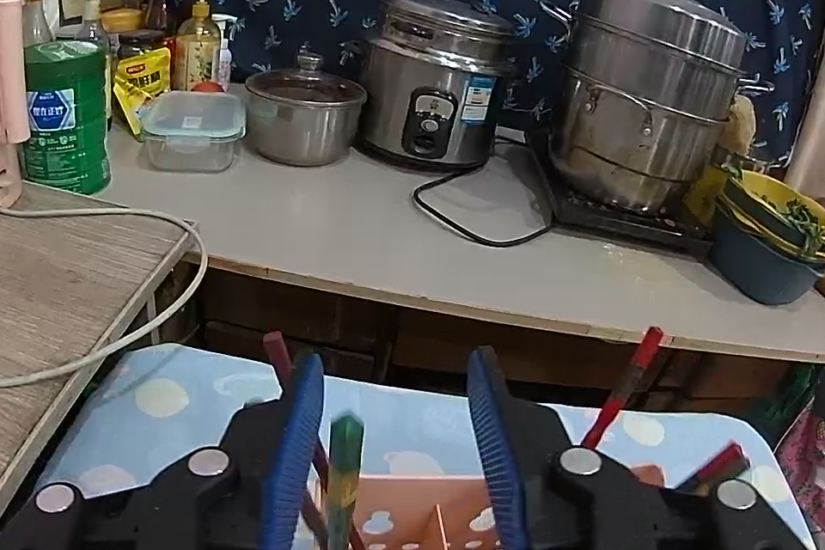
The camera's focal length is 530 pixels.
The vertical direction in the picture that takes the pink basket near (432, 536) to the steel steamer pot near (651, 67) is up.
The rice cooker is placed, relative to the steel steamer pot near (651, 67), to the left in this shot.
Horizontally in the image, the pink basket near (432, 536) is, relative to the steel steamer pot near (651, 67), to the left.
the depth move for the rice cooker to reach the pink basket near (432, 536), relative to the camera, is closer
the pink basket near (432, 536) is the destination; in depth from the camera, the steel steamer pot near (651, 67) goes closer
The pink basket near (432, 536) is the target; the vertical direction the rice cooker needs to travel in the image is down.
